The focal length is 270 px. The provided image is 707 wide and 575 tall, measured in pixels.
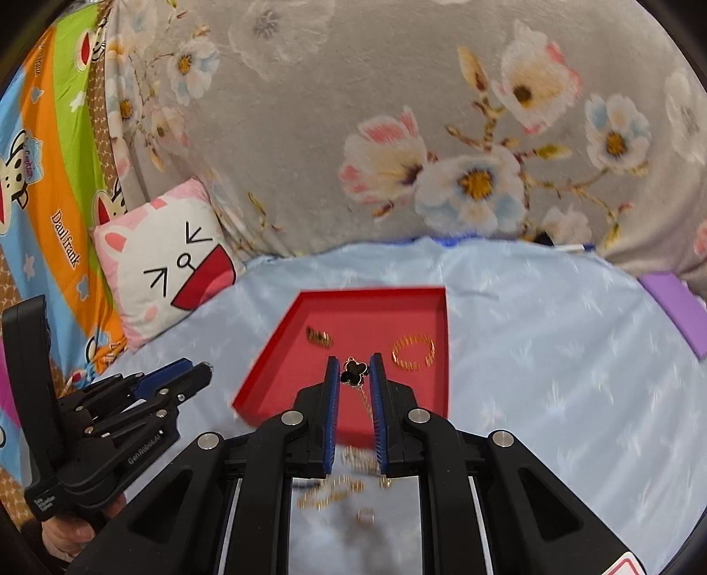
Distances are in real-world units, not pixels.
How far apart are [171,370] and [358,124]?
45.8cm

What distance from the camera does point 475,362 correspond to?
1.072ft

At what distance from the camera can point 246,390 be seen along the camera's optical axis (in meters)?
0.311

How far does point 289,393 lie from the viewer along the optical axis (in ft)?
1.141

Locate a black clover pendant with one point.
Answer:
[354,371]

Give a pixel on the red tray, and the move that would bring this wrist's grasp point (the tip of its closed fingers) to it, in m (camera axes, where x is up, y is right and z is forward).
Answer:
(274, 349), offset (-0.039, -0.118, 0.252)

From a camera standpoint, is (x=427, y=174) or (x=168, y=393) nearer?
(x=168, y=393)

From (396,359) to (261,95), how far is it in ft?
1.716

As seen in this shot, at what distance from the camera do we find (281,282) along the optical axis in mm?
572

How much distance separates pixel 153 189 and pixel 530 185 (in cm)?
94.6

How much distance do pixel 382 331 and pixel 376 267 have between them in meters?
0.155

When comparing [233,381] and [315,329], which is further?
[315,329]

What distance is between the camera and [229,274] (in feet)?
2.034

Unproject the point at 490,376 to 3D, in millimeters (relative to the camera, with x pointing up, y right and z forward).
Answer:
(-99, 169, 303)

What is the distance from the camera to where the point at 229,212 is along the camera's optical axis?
2.107 feet

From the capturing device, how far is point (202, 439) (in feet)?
0.204

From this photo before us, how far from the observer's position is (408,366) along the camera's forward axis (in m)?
0.348

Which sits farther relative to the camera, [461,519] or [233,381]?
[233,381]

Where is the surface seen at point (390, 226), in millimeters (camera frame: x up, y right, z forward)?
(152, 75, 568)
